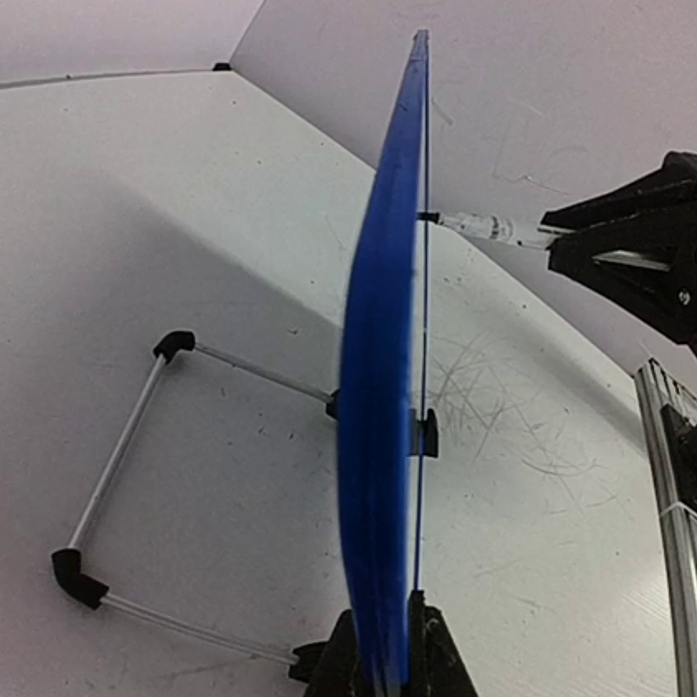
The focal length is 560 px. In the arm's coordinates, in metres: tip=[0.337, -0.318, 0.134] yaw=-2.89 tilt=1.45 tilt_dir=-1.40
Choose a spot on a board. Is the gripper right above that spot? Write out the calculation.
Board: pixel (384, 368)
Where the gripper would land: below the picture
Error right in the picture ~ -0.037 m
Error up in the picture ~ -0.012 m (as if seen from straight overhead; perspective puts the point's pixel above the landing spot)
Picture right, in the arm's axes = (cos(yaw), sin(yaw)) = (cos(-2.89), sin(-2.89)) = (-0.969, -0.249)
Picture up, in the arm's axes = (-sin(yaw), cos(yaw)) = (0.249, -0.969)
Move = error right * picture right + error up * picture up = -0.037 * (-0.969, -0.249) + (-0.012) * (0.249, -0.969) = (0.033, 0.021) m
Target = tip + move = (0.337, -0.318) + (0.033, 0.021) = (0.370, -0.297) m
Length of the move = sqrt(0.033**2 + 0.021**2) = 0.039 m
Lined up (within 0.02 m)? 0.039 >= 0.02, so no
